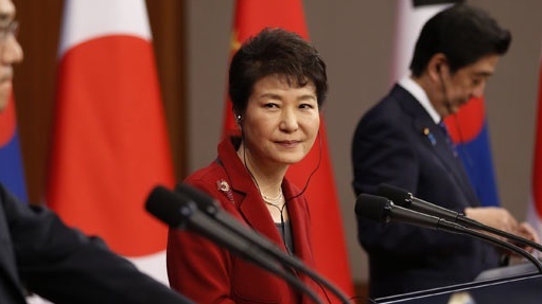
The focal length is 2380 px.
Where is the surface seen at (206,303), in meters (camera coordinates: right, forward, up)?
(-0.13, 4.92, -0.31)

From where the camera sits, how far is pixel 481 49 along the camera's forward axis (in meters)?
7.29

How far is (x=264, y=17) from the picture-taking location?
9567mm

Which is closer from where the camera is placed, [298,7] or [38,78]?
[298,7]

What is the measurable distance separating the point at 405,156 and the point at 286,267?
105 inches

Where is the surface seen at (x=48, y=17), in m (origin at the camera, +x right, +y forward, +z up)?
(-1.15, 12.27, 0.70)

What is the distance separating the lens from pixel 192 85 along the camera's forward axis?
1294cm

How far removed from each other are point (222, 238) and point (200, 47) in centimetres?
941

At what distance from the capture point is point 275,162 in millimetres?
5490

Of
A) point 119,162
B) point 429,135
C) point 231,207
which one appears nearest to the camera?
point 231,207

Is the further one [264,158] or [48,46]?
[48,46]

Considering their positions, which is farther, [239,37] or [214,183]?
[239,37]

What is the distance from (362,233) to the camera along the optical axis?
692 cm

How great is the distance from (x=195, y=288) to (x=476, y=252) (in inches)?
92.5

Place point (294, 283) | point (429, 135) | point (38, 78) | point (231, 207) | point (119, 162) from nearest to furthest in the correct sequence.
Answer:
point (294, 283), point (231, 207), point (429, 135), point (119, 162), point (38, 78)

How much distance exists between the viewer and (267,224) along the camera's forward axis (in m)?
5.32

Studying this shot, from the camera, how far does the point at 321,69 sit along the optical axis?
18.1 ft

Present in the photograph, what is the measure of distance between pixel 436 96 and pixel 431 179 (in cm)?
38

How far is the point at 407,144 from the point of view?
23.0 ft

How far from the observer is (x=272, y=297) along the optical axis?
5.08 meters

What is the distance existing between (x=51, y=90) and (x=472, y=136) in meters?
3.07

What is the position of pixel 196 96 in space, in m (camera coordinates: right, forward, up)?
(-0.40, 12.93, 0.30)

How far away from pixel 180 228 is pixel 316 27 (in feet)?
30.0
